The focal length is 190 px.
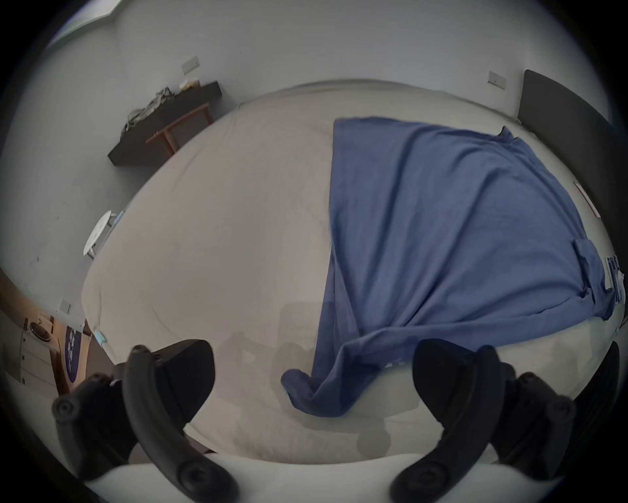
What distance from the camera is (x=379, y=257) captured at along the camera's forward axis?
6.33 inches

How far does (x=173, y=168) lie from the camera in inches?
16.60

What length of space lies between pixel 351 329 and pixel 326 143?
12.56 inches

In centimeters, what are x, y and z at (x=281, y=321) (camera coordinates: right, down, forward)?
(-2.7, 5.8, 14.8)

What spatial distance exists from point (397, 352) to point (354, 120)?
47.0cm

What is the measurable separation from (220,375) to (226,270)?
0.107 meters

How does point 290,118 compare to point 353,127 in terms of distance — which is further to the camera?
point 290,118

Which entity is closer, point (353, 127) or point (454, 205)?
point (454, 205)

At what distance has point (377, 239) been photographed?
169 millimetres

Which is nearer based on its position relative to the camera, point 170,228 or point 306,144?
point 170,228

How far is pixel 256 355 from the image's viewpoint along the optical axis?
13.4 centimetres

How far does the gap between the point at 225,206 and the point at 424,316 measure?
0.898 ft

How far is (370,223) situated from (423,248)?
5.9cm

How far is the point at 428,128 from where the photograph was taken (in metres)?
0.319

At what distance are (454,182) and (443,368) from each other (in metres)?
0.260

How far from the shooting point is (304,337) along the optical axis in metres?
0.138

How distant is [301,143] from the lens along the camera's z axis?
325mm

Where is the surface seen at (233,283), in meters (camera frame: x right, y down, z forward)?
(-0.082, 0.031, 0.175)

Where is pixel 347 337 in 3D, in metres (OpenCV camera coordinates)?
(0.024, 0.063, 0.127)

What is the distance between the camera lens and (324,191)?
0.751 ft

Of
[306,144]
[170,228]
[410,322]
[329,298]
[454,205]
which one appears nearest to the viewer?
[410,322]

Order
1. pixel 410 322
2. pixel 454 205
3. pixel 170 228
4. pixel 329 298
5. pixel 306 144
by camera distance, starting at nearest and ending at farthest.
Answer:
pixel 410 322, pixel 329 298, pixel 454 205, pixel 170 228, pixel 306 144

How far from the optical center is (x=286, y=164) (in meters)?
0.283
